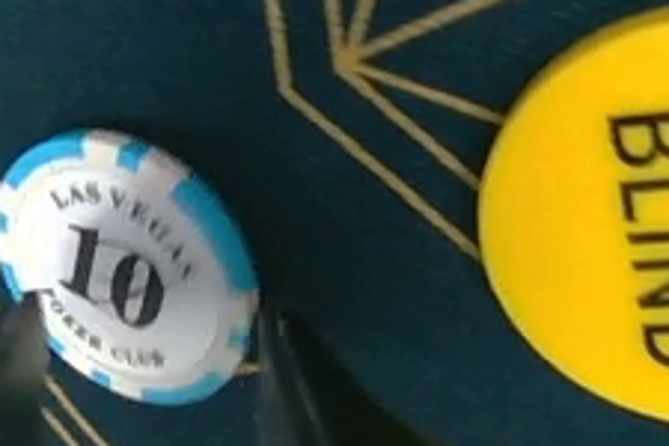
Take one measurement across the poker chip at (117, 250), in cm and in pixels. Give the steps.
Physical span ≈ 4.0 cm
Endpoints: (39, 146), (221, 389)
Span in the image = √((221 - 39)² + (389 - 146)²) = 304 px
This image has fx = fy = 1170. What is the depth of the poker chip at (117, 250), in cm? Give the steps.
Distance = focal length · physical span / span in the image = 1170 · 4.0 / 304 = 15.4 cm
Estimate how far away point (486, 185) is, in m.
0.131
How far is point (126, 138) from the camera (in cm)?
14.8
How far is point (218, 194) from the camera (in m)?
0.149
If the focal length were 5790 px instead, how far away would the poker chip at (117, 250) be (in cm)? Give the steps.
Distance = focal length · physical span / span in the image = 5790 · 4.0 / 304 = 76.2 cm
